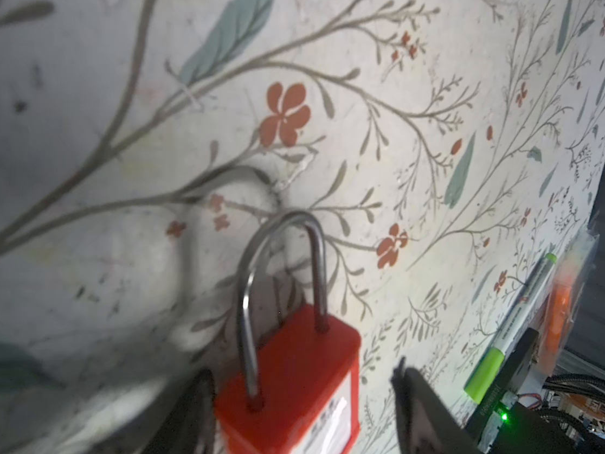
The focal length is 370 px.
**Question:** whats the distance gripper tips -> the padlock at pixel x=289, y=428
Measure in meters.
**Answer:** 0.008 m

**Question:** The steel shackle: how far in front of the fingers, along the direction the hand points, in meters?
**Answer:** 0.018 m

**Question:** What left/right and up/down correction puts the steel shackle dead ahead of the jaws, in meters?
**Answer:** 0.003 m to the left; 0.038 m up

